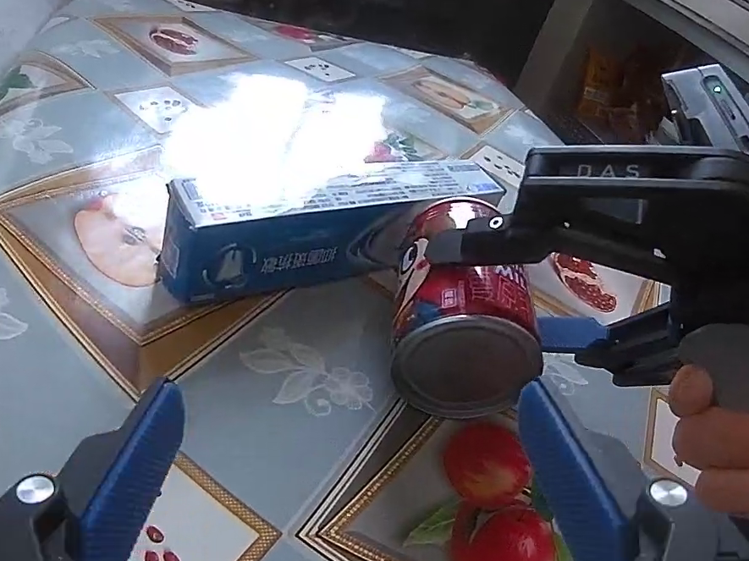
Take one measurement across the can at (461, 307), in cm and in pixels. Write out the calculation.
Actual size: about 5.8 cm
Opposite edges: (394, 305), (534, 311)
Apparent size = sqrt((534 - 394)^2 + (311 - 305)^2) = 140 px
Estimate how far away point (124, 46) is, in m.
0.41
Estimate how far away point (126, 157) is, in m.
0.29
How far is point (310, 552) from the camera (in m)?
0.16
